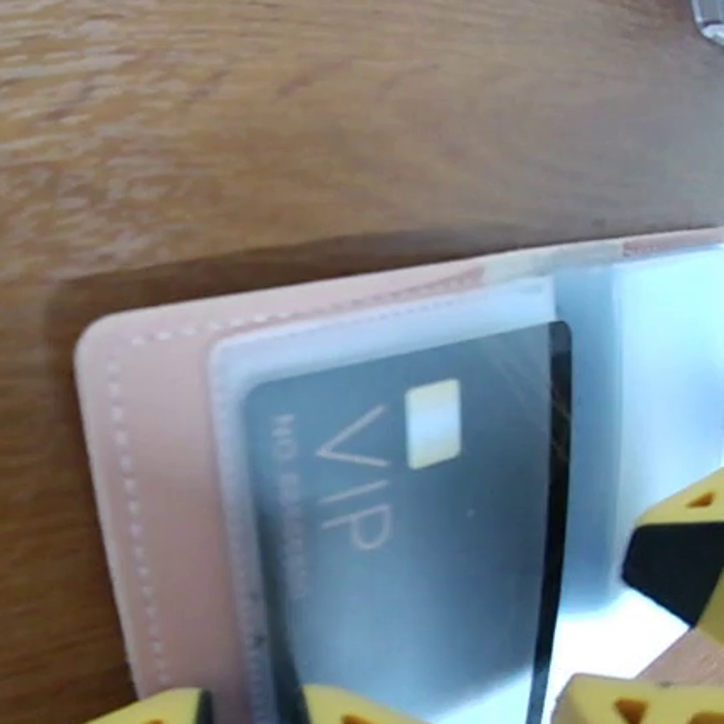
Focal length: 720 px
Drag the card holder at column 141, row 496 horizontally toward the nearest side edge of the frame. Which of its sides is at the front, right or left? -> Left.
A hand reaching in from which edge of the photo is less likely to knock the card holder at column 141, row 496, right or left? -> Right.
